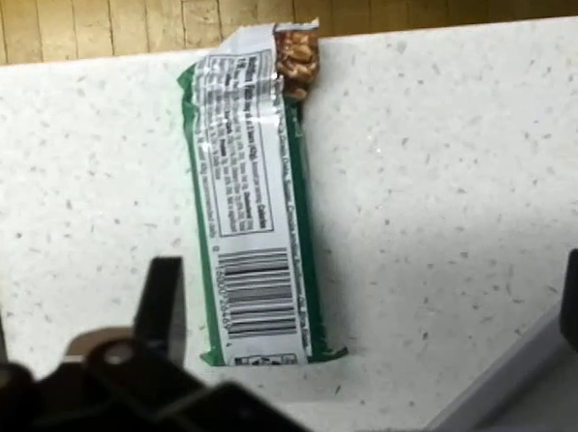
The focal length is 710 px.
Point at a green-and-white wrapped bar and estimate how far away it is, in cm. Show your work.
Location: (250, 220)
Edge pixels: (244, 27), (275, 366)
Apparent span = √((275 − 244)² + (366 − 27)²) = 340 px
True span ≈ 12.3 cm
Depth = focal length × true span / apparent span = 710 × 12.3 / 340 = 25.7 cm
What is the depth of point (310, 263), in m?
0.251
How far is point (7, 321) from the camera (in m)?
0.284
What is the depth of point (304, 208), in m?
0.250
